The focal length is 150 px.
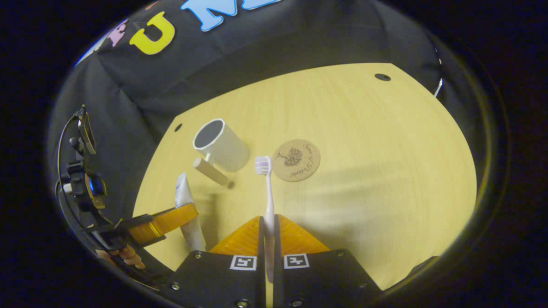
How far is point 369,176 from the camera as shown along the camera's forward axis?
196 millimetres

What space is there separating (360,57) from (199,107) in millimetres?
767

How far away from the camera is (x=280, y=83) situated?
1.592 feet

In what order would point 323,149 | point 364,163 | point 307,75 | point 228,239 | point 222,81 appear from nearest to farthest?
point 228,239 → point 364,163 → point 323,149 → point 307,75 → point 222,81

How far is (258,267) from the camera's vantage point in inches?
2.35

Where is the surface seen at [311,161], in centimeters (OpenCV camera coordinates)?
(6.2, 1.3, 24.1)

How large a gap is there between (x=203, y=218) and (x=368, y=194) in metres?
0.295

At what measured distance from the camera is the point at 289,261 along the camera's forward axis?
0.064 metres

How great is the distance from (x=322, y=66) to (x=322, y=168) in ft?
1.610

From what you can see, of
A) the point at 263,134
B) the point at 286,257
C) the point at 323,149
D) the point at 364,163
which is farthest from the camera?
the point at 263,134

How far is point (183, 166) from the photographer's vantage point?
0.377 meters

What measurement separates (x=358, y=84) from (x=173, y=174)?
0.644m

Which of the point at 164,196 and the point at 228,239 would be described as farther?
the point at 164,196

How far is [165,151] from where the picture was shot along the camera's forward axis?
1.681ft

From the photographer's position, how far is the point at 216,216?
0.780 feet

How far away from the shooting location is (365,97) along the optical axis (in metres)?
0.302

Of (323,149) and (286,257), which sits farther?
(323,149)

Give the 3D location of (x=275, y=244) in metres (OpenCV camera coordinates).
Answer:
(0.002, 0.075, 0.091)

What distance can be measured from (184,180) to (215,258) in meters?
0.176

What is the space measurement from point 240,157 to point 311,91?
298mm

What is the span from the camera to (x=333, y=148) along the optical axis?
0.250 m

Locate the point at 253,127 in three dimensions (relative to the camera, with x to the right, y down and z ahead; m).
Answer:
(-0.050, -0.077, 0.362)

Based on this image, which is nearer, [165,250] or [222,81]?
[165,250]
